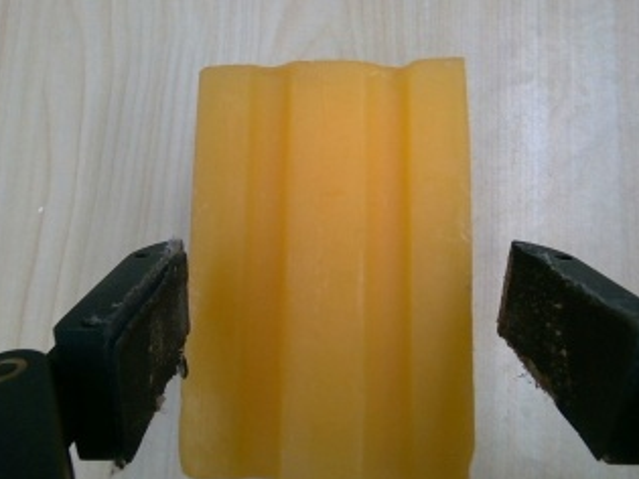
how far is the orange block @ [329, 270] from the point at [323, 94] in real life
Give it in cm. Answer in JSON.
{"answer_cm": 4.5}
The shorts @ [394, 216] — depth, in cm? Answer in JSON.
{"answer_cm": null}
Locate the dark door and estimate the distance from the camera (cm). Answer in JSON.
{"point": null, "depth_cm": null}
